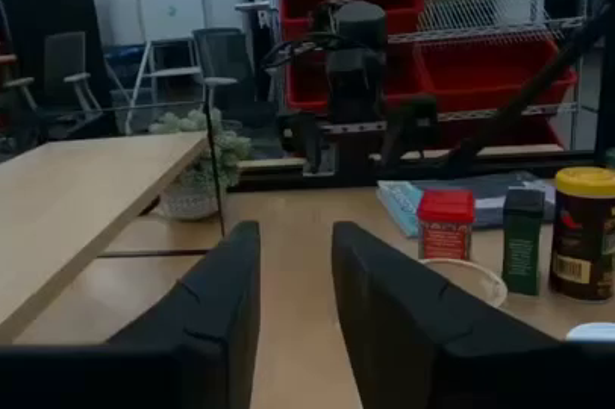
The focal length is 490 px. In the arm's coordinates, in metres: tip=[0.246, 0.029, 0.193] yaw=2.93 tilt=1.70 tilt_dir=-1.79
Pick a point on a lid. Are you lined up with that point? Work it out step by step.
Lid: at (579, 181)
Going straight down, the gripper lands: below the image
Gap right in the image ≈ 0.243 m
Gap up in the image ≈ 0.278 m
Image right, in the arm's axes = (cos(yaw), sin(yaw)) = (cos(2.93), sin(2.93)) = (-0.978, 0.210)
Image up, in the arm's axes = (-sin(yaw), cos(yaw)) = (-0.210, -0.978)
Move = gap right × image right + gap up × image up = 0.243 × (-0.978, 0.210) + 0.278 × (-0.210, -0.978) = (-0.296, -0.221) m
New position = tip + move = (0.246, 0.029) + (-0.296, -0.221) = (-0.050, -0.192) m
Length of the move = √((-0.296)² + (-0.221)²) = 0.369 m
Lined up (within 0.02 m)? 0.369 ≥ 0.02, so no
